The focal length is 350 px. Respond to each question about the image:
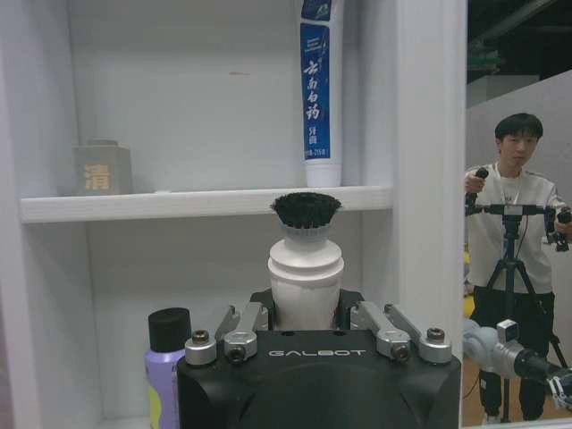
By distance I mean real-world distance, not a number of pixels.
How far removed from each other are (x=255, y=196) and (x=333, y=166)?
0.085m

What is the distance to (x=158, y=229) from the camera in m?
0.317

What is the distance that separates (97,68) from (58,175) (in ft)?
0.328

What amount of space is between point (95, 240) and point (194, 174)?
0.109m

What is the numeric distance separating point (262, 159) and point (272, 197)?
0.281ft

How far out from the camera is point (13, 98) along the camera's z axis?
0.749 feet

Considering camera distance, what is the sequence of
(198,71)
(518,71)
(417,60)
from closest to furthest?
(417,60) → (198,71) → (518,71)

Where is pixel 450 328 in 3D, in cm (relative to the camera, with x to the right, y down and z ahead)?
(10.9, 7.4, 23.2)

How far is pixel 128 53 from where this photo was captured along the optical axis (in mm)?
298

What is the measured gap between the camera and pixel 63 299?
0.913ft

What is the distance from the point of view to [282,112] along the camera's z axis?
0.312 meters

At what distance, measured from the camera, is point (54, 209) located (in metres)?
0.228

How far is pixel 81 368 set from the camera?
29.6 cm

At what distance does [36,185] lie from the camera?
0.810 ft

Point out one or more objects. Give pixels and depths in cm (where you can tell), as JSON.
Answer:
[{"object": "white bottle", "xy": [305, 281]}, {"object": "toothpaste tube", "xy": [315, 89], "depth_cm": 29.1}, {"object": "small grey block", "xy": [100, 168], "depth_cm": 26.5}, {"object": "purple bottle", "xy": [168, 365], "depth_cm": 26.2}]

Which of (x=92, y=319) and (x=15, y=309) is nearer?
(x=15, y=309)

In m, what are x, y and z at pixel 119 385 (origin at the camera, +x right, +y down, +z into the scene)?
(-0.160, 0.159, 0.325)

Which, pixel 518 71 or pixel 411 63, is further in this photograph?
pixel 518 71
